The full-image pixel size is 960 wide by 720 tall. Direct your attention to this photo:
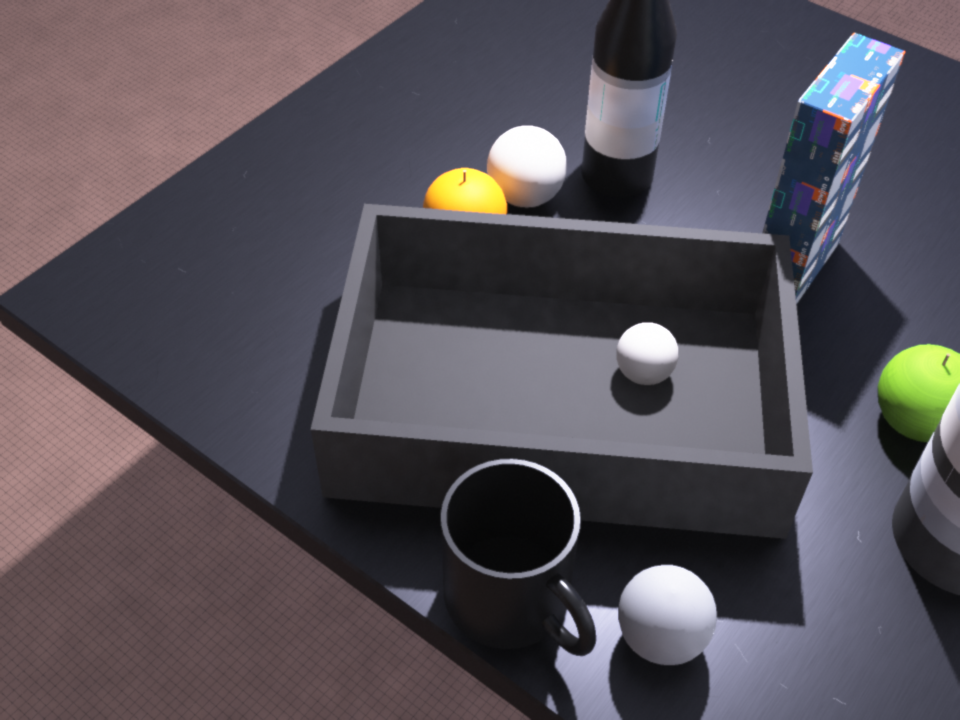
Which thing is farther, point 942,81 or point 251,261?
point 942,81

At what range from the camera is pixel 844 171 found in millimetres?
787

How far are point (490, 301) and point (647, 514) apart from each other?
216mm

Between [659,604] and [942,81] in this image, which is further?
[942,81]

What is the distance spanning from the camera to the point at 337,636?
1.352 m

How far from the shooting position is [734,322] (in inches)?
33.70

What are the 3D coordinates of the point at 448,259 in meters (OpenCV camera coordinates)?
(-0.023, -0.073, 0.849)

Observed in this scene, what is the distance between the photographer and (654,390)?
2.673 ft

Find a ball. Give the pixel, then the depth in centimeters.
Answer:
(647, 354), 78.7 centimeters

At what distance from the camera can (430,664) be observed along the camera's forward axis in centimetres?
133.1

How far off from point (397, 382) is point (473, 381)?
0.053 m

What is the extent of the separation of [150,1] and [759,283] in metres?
1.673

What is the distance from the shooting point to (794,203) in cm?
79.7

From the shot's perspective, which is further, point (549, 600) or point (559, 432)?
point (559, 432)

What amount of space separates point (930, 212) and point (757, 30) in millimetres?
268

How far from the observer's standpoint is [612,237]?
0.816m

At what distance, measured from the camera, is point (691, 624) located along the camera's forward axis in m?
0.650

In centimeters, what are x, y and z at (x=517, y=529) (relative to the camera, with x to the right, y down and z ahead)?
(2.4, 10.6, 72.9)
